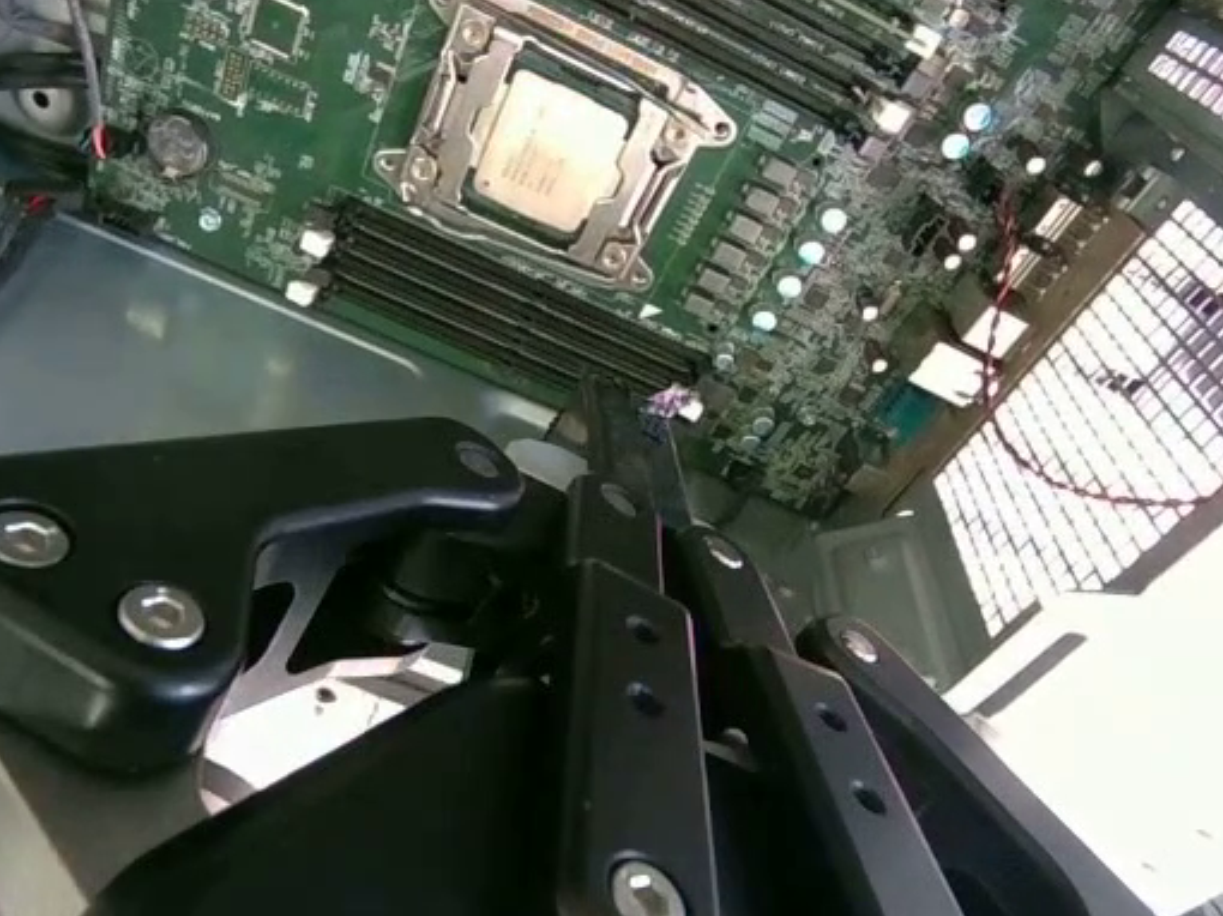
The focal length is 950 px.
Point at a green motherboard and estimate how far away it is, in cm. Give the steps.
Pixel: (706, 161)
Opposite edges: (137, 220), (1001, 220)
Size in pixels = 1001 - 137 = 864 px
Real size ≈ 29.5 cm
Depth = focal length × real size / size in pixels = 950 × 29.5 / 864 = 32.4 cm
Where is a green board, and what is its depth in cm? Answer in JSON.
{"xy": [305, 58], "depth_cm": 29.9}
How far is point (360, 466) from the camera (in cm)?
10.2
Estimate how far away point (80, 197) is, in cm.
32.9
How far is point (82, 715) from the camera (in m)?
0.068
